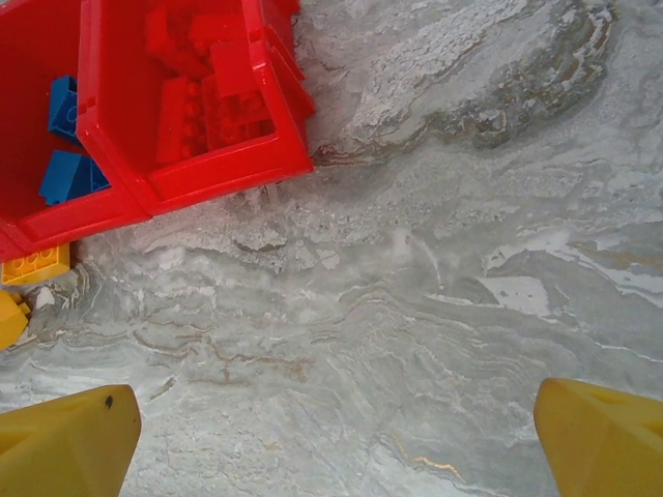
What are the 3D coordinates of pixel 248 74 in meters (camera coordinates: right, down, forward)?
(-0.049, -0.100, 0.231)

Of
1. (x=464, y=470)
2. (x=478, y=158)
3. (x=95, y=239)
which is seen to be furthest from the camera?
(x=95, y=239)

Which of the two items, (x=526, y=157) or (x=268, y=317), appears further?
(x=268, y=317)

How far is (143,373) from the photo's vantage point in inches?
11.32

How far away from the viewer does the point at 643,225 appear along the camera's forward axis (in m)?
0.200

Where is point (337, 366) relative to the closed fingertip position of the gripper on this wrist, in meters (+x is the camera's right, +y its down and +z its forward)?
(0.001, 0.034, 0.147)

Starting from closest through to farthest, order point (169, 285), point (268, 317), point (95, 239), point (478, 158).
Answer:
point (478, 158), point (268, 317), point (169, 285), point (95, 239)

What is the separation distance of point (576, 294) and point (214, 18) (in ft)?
0.955

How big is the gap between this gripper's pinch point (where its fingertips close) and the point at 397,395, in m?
0.144

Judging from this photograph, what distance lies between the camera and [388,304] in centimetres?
23.7

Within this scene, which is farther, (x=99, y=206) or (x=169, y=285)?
(x=169, y=285)

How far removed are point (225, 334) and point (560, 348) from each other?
0.199m

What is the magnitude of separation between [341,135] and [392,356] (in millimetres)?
146

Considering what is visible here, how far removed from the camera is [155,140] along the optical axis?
27.7cm

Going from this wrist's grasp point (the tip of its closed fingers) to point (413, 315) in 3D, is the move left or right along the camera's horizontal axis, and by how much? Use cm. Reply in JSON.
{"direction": "right", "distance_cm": 4.5}

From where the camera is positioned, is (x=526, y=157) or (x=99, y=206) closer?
(x=526, y=157)

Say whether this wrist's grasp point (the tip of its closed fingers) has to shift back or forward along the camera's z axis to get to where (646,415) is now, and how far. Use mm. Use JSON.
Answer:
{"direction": "back", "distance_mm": 22}

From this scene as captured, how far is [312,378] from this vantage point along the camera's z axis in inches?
9.60

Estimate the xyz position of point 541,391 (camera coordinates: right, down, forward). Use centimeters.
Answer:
(4.8, 3.3, 9.2)

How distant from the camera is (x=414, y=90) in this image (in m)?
0.258

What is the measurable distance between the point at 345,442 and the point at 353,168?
16.6cm

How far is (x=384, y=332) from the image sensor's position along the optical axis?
0.768 ft

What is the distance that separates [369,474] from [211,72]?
0.292 meters

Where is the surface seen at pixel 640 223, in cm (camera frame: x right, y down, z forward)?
(15.4, -1.3, 20.1)

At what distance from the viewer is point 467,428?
210mm

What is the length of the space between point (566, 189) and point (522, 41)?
9.6 centimetres

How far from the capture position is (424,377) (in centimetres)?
22.2
